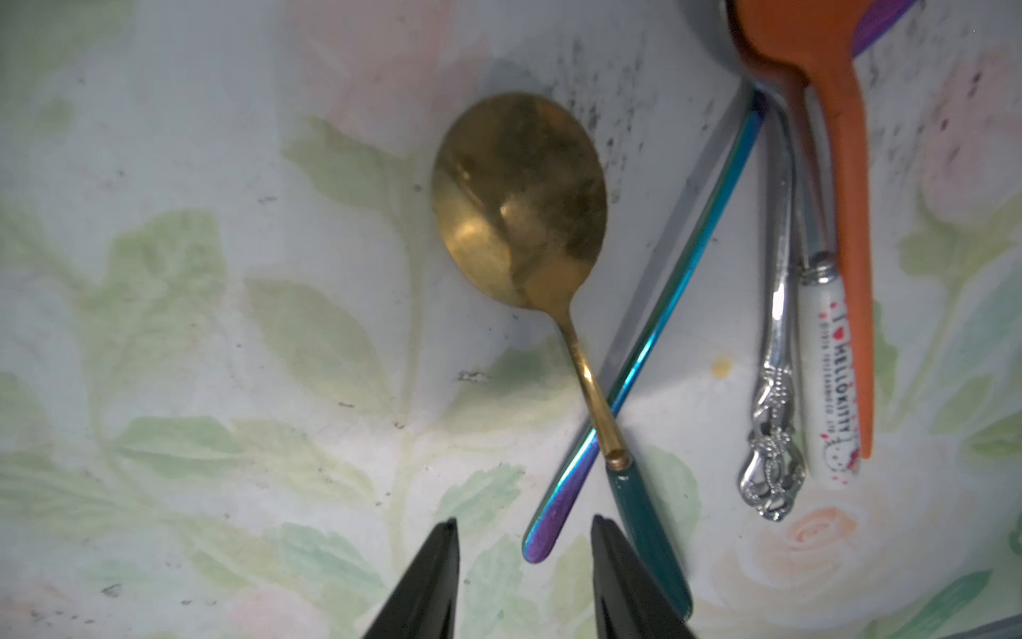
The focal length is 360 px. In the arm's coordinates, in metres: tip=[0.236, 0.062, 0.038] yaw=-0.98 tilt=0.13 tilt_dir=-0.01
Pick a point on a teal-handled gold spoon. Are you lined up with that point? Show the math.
Teal-handled gold spoon: at (531, 249)
Spot straight below the gripper: (508, 454)
Error right in the picture ≈ 0.005 m
Error up in the picture ≈ 0.067 m
Picture right, in the arm's axes = (cos(yaw), sin(yaw)) = (cos(-0.98), sin(-0.98)) = (0.557, -0.830)
Picture up, in the arm's axes = (-sin(yaw), cos(yaw)) = (0.830, 0.557)
Move = error right × picture right + error up × picture up = 0.005 × (0.557, -0.830) + 0.067 × (0.830, 0.557) = (0.058, 0.033) m
Target = tip + move = (0.236, 0.062) + (0.058, 0.033) = (0.294, 0.095) m
Length of the move = √(0.058² + 0.033²) = 0.067 m
Lined up (within 0.02 m)? 0.067 ≥ 0.02, so no
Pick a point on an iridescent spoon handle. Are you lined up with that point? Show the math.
Iridescent spoon handle: at (550, 514)
Spot straight below the gripper: (508, 454)
Error right in the picture ≈ 0.015 m
Error up in the picture ≈ -0.026 m
Picture right, in the arm's axes = (cos(yaw), sin(yaw)) = (cos(-0.98), sin(-0.98)) = (0.557, -0.830)
Picture up, in the arm's axes = (-sin(yaw), cos(yaw)) = (0.830, 0.557)
Move = error right × picture right + error up × picture up = 0.015 × (0.557, -0.830) + (-0.026) × (0.830, 0.557) = (-0.013, -0.027) m
Target = tip + move = (0.236, 0.062) + (-0.013, -0.027) = (0.223, 0.035) m
Length of the move = √((-0.013)² + (-0.027)²) = 0.030 m
Lined up (within 0.02 m)? 0.030 ≥ 0.02, so no
